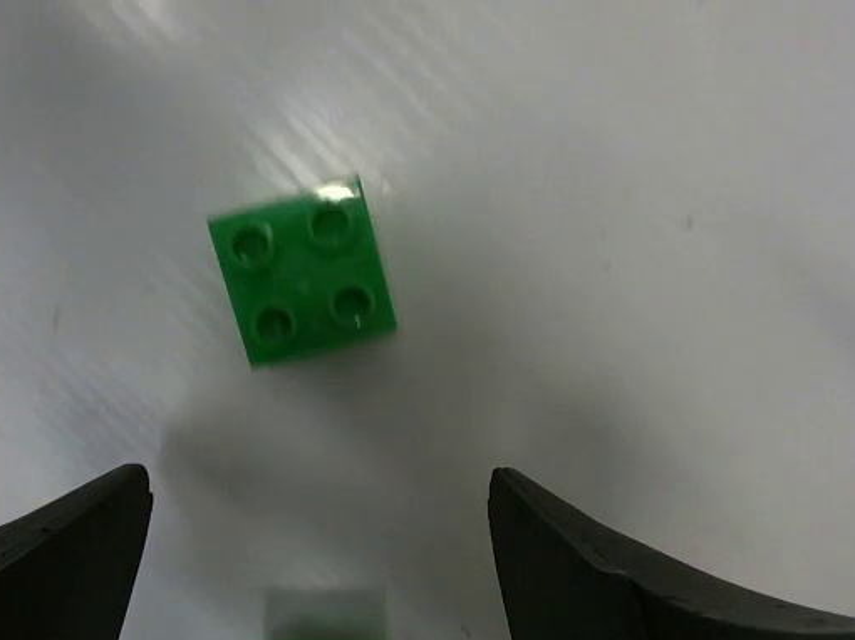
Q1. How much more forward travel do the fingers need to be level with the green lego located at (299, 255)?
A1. 23 millimeters along the approach axis.

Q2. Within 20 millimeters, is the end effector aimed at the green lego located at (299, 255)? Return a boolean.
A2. False

